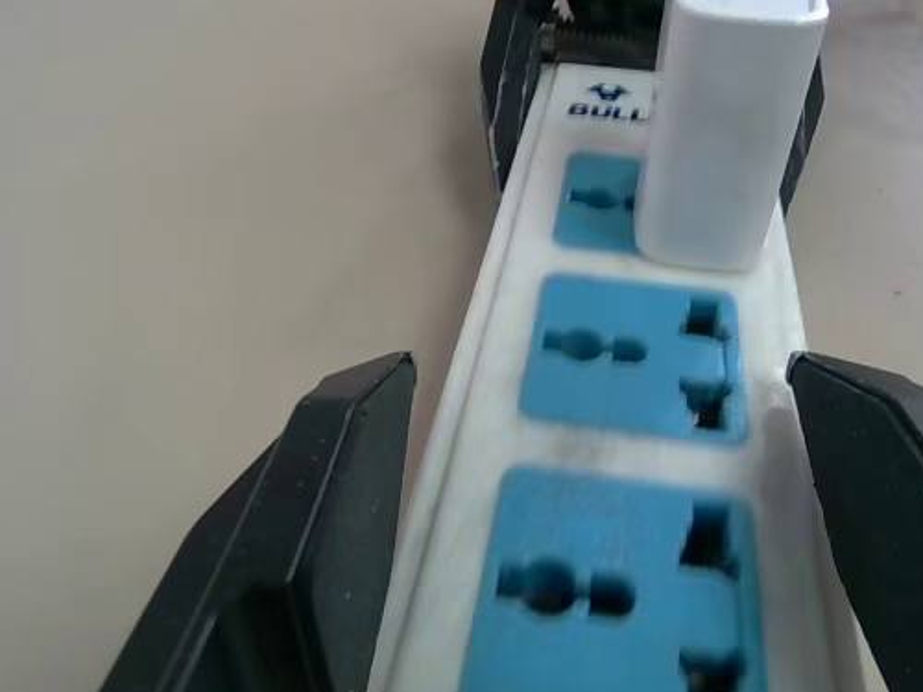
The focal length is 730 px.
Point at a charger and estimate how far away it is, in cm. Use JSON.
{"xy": [735, 117], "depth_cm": 11.4}
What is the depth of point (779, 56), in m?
0.11
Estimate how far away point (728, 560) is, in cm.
9.4
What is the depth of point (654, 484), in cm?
10.0
